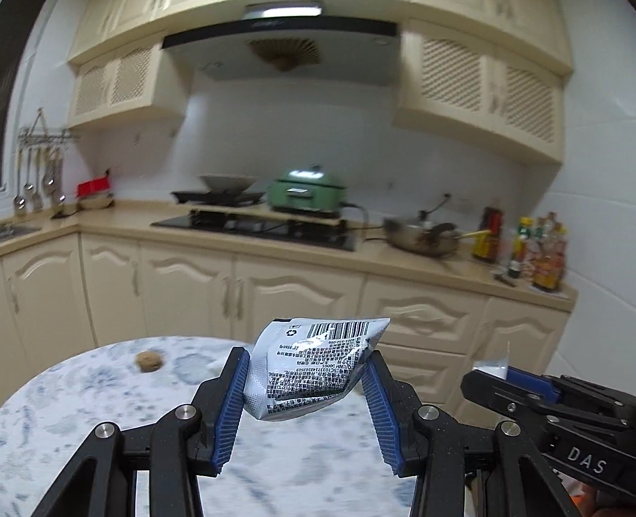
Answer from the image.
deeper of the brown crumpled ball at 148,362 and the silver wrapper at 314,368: brown crumpled ball
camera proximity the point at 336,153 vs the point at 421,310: point at 421,310
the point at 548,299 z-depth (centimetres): 72
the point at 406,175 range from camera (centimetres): 126
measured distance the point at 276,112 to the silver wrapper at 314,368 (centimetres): 142
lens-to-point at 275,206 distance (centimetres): 100
